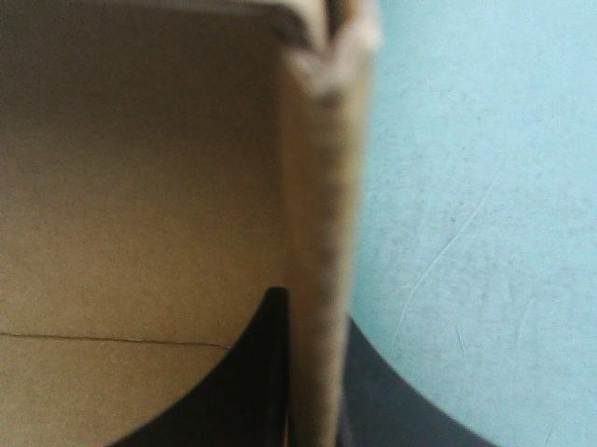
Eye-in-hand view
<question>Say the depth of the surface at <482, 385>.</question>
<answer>18.7 centimetres</answer>
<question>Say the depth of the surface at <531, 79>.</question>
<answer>22.7 centimetres</answer>
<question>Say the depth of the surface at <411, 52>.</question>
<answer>24.8 centimetres</answer>
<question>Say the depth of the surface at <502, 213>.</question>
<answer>20.7 centimetres</answer>
